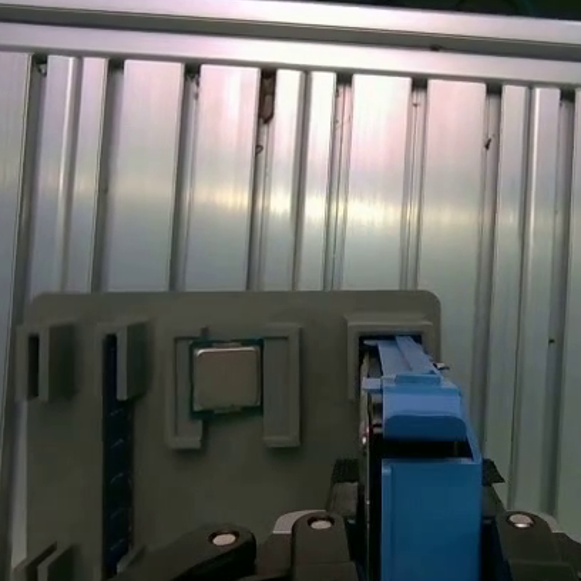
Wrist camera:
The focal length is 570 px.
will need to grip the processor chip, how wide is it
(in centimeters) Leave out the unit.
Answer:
3.2
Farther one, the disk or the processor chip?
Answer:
processor chip
